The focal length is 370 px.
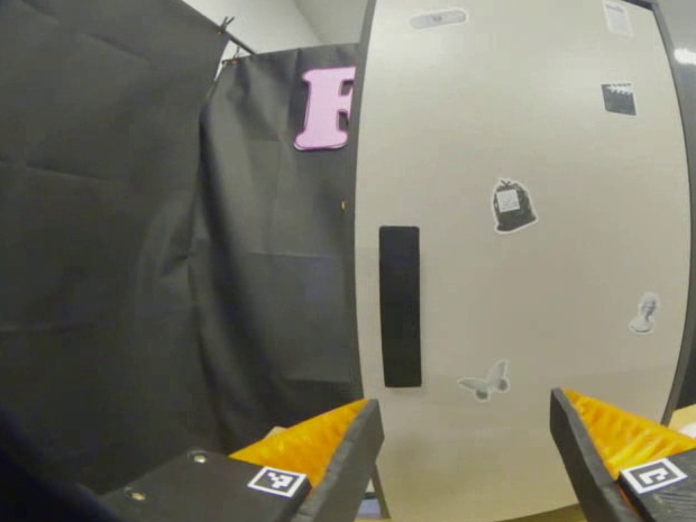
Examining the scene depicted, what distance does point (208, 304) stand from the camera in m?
1.050

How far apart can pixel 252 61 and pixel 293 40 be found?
4.834 feet

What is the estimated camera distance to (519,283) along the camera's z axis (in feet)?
1.015

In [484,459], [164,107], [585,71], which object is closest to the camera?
[585,71]

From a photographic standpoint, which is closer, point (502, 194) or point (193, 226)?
point (502, 194)

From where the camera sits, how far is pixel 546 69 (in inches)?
11.07

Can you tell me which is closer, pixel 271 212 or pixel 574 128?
pixel 574 128

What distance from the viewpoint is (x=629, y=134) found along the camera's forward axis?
0.268 m

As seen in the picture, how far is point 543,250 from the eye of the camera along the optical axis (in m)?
0.302

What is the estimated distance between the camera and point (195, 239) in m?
1.070

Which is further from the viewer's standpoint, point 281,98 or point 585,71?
point 281,98

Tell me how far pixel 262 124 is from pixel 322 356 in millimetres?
830

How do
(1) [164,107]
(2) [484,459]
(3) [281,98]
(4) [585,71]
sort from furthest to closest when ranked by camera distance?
1. (3) [281,98]
2. (1) [164,107]
3. (2) [484,459]
4. (4) [585,71]

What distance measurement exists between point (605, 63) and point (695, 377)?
3.540 ft

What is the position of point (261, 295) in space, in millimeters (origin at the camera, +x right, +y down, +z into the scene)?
(-257, 118, 1028)

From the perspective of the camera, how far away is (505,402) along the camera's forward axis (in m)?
0.324

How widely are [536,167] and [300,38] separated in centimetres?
278.8

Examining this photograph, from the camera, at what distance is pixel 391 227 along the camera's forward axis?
30.4 centimetres

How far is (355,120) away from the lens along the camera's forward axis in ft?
1.094

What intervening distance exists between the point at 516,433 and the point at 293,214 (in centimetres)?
87.0

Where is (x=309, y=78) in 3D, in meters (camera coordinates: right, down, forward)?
(-0.171, -0.684, 1.079)

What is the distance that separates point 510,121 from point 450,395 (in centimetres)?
31.9

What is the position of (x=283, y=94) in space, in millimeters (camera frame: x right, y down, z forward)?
(-255, -618, 1101)
